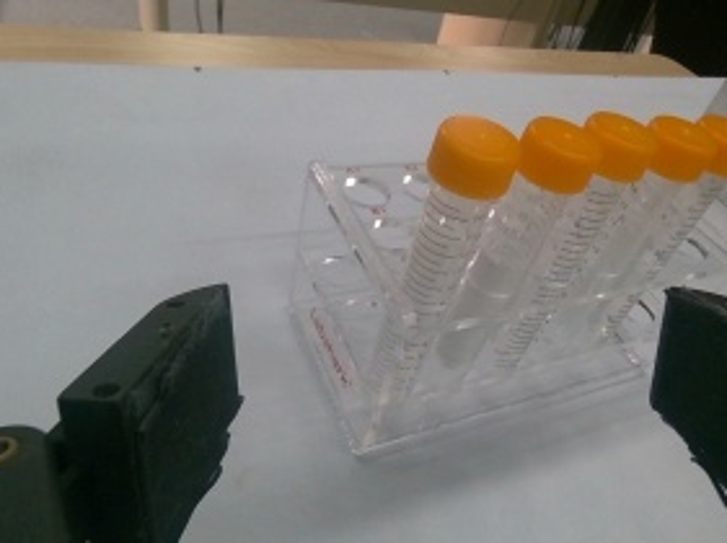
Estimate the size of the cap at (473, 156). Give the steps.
Real size ~ 2.0 cm
Edges: (433, 143), (514, 170)
Size in pixels = sqrt((514 - 433)**2 + (170 - 143)**2) = 85 px
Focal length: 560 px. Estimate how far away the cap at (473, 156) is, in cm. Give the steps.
Depth = focal length * real size / size in pixels = 560 * 2.0 / 85 = 13.2 cm
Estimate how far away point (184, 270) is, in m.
0.249
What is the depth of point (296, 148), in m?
0.335
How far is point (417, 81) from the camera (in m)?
0.437
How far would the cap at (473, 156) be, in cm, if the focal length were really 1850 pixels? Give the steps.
Depth = focal length * real size / size in pixels = 1850 * 2.0 / 85 = 43.5 cm
